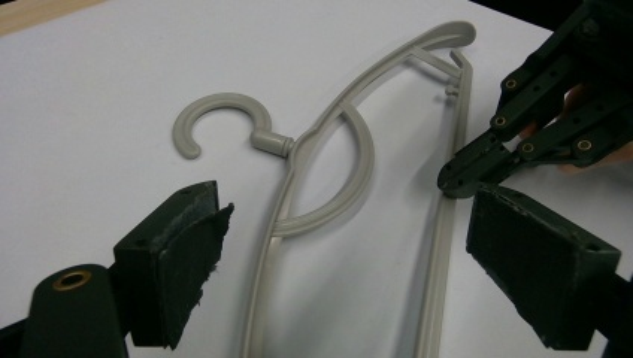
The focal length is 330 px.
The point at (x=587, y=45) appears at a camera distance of 159 millimetres.
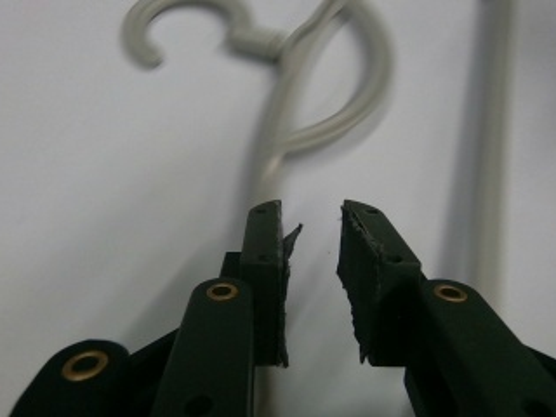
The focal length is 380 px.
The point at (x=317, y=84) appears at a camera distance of 187 millimetres.
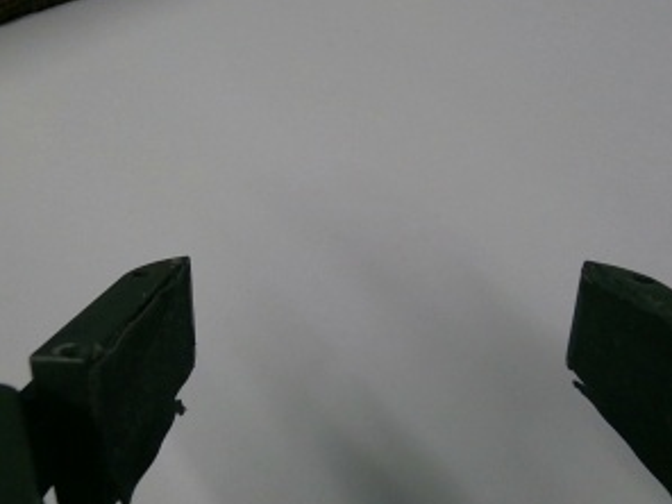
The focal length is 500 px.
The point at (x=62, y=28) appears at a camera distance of 301 millimetres.
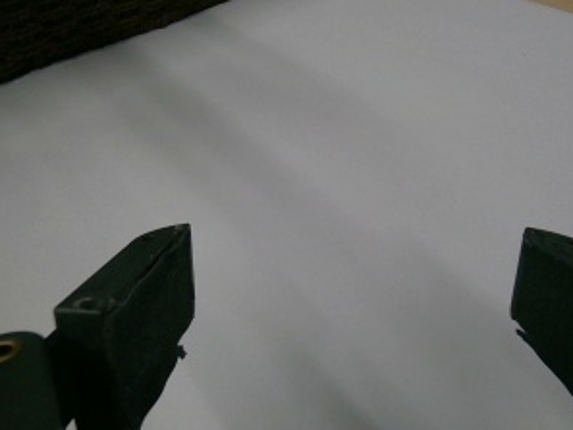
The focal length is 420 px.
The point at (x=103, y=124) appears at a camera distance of 287 millimetres.
